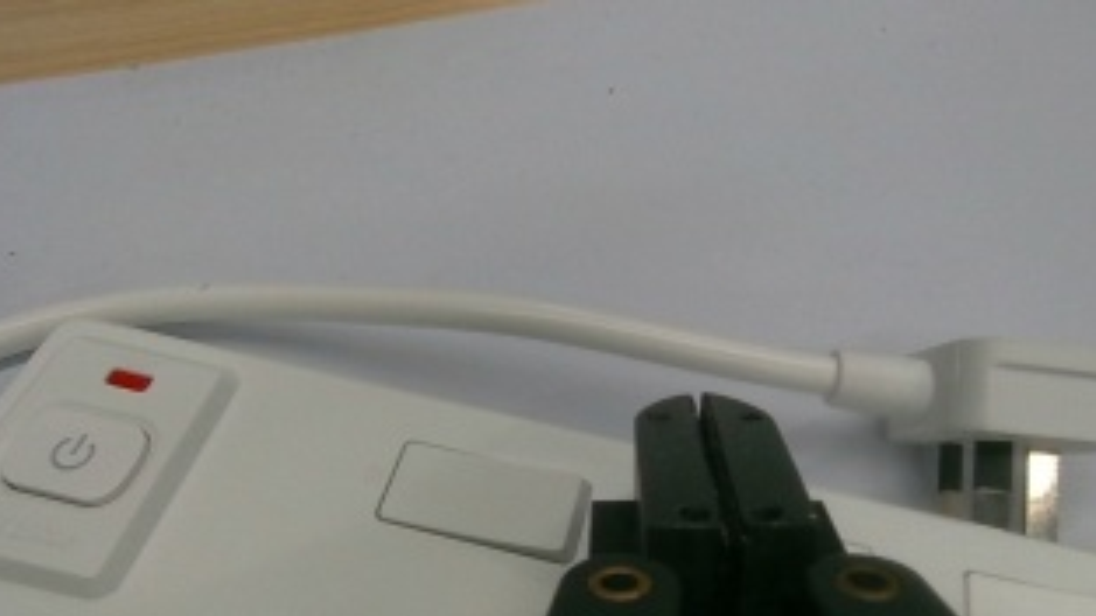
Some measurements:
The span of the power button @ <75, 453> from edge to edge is nineteen millimetres.
